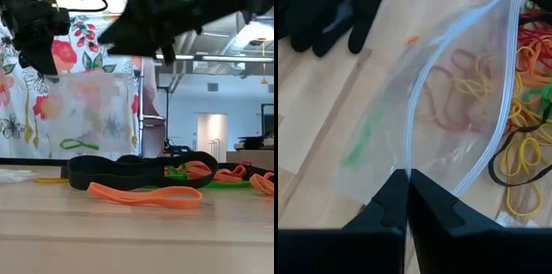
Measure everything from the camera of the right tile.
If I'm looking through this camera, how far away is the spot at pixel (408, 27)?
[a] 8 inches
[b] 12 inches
b
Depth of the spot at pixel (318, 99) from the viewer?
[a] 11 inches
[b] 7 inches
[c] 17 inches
a
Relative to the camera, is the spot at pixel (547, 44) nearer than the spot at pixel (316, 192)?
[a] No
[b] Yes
a
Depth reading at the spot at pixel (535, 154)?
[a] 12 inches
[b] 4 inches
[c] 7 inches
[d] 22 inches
a
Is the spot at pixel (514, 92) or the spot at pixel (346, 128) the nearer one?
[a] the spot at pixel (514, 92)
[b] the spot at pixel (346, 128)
b
